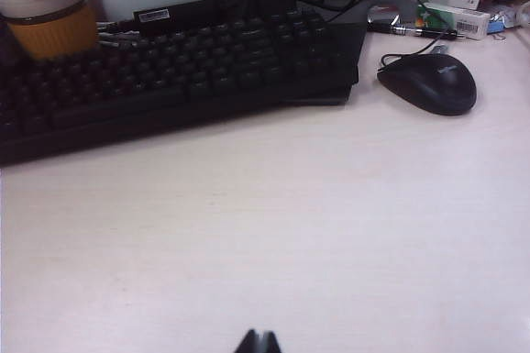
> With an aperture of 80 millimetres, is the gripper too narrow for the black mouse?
no
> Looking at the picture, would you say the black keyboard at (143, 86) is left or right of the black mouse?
left
